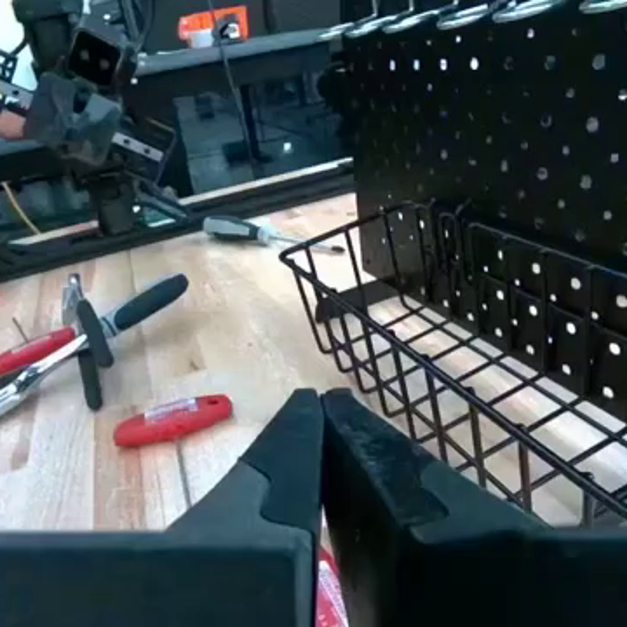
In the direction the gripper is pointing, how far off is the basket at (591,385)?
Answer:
about 6.6 in
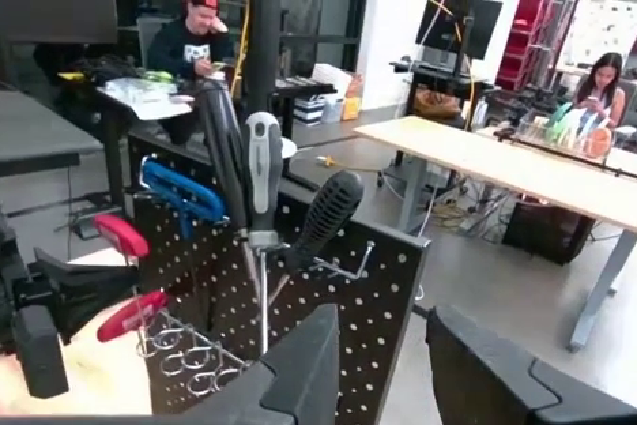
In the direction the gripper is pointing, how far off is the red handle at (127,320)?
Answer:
about 11.0 in
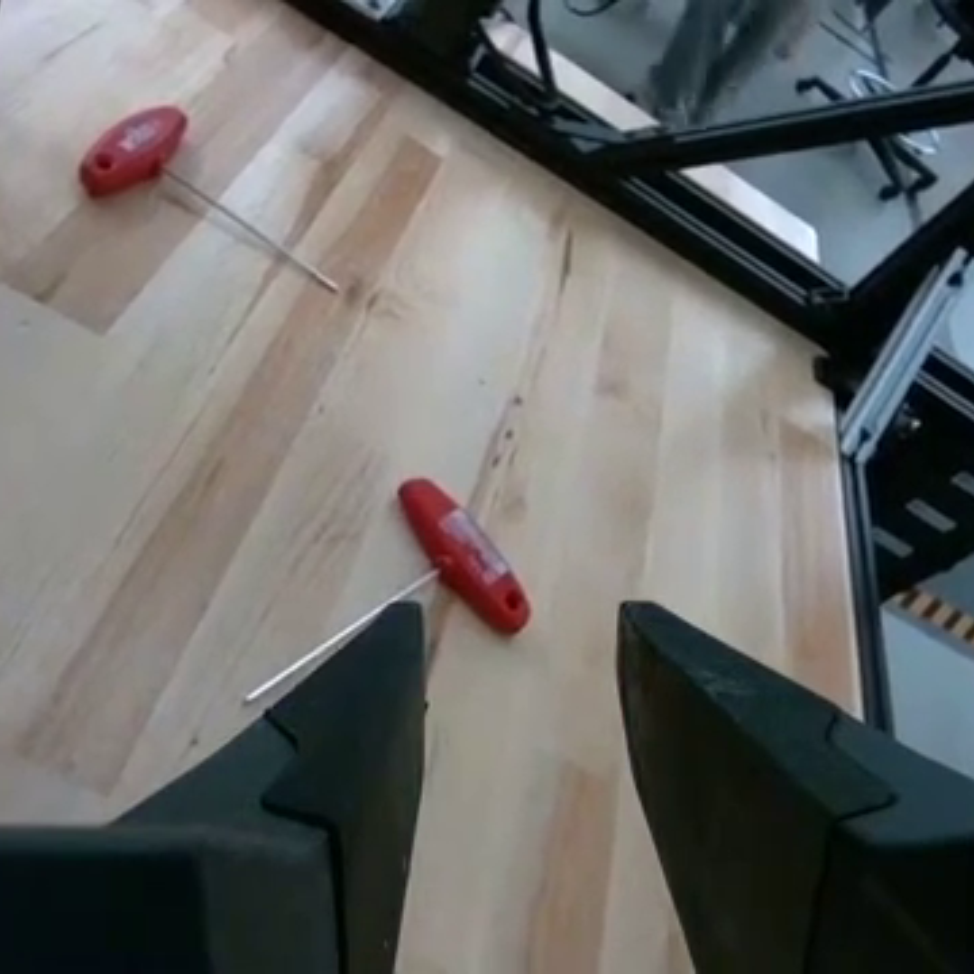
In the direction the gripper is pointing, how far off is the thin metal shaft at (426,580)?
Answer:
about 9.2 in
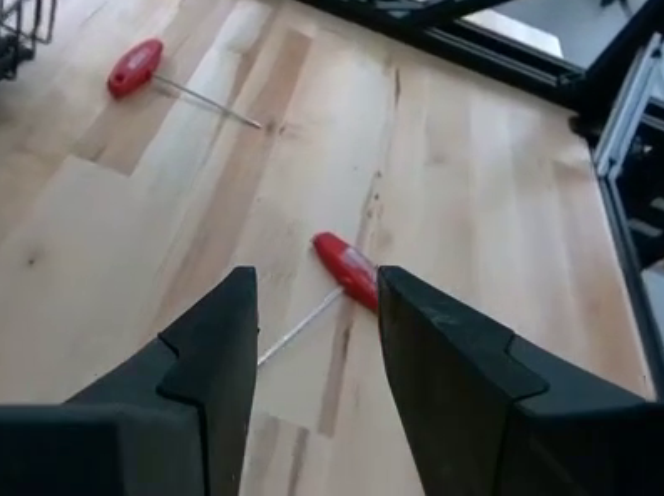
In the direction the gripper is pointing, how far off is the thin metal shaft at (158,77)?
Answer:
about 14.6 in
